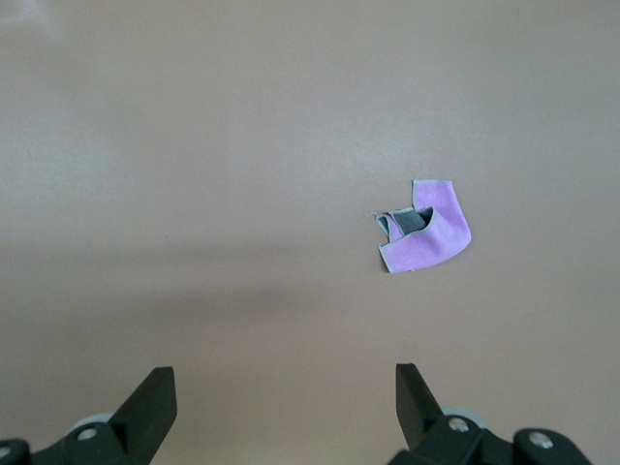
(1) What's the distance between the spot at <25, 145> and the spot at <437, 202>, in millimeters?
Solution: It's about 695 mm.
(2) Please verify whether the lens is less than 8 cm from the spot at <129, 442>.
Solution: nope
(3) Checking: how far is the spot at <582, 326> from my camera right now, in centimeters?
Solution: Approximately 65.0 cm.
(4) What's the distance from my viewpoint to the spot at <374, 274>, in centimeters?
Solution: Close to 64.2 cm.
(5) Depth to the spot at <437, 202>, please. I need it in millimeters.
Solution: Close to 627 mm.
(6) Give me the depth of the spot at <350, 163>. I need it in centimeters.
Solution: Estimated at 62.1 cm.
